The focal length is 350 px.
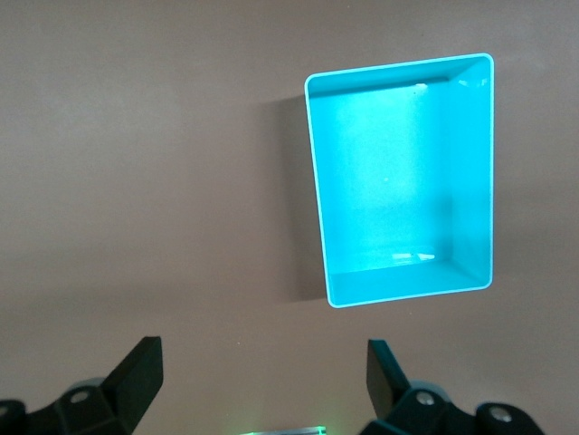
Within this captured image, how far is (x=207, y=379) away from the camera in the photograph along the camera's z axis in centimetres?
64.3

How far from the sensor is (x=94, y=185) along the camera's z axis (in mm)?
563

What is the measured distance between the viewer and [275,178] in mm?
567

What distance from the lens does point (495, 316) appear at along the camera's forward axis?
0.63m

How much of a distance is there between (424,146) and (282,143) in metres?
0.23

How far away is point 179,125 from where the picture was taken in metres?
0.55

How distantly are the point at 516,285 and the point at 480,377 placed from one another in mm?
189

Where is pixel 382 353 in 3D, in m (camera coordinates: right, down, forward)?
(0.034, 0.051, 0.131)

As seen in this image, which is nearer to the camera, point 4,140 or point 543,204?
point 4,140

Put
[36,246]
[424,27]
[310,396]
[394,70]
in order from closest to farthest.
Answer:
[394,70]
[424,27]
[36,246]
[310,396]

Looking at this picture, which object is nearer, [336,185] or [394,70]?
[394,70]

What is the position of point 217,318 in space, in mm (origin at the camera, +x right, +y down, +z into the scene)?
(-131, 176, 617)

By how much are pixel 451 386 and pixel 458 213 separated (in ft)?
1.12

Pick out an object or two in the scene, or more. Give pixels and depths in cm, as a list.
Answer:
- bin [471, 181]: 51.3 cm

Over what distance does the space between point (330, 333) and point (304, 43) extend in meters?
0.48

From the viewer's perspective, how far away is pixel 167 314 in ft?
2.01

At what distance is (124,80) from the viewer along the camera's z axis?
0.53 metres

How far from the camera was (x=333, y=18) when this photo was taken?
0.52 metres
